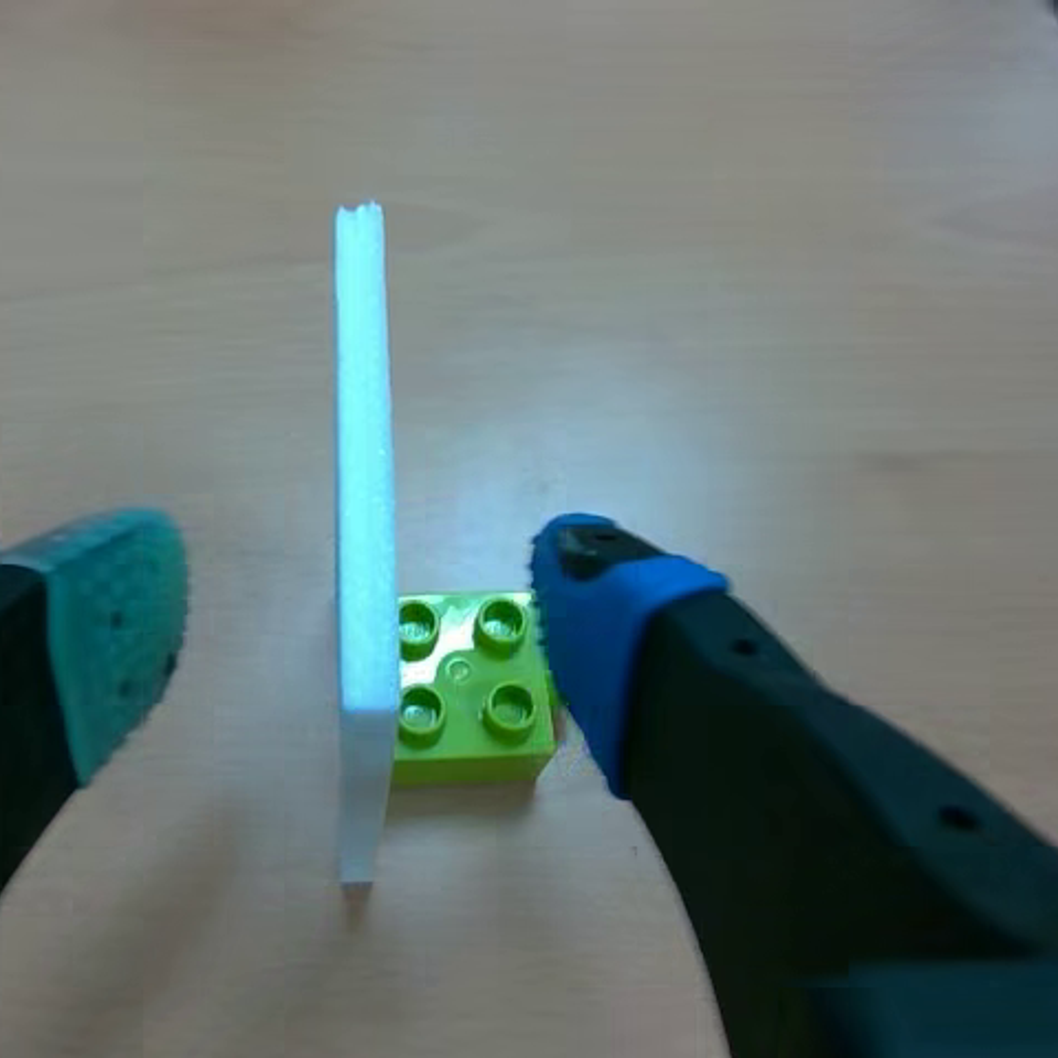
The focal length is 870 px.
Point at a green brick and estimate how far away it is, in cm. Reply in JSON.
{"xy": [477, 688], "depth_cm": 16.0}
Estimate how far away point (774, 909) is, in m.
0.086
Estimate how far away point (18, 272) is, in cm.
23.3
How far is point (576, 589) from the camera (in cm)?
12.3
